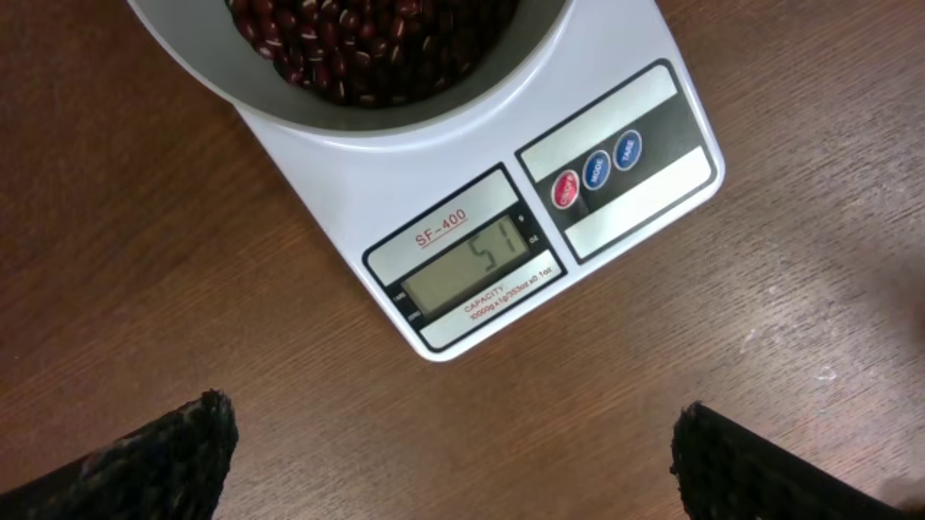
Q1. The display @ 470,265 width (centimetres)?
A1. approximately 1.7 centimetres

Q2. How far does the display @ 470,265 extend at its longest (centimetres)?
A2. approximately 5.2 centimetres

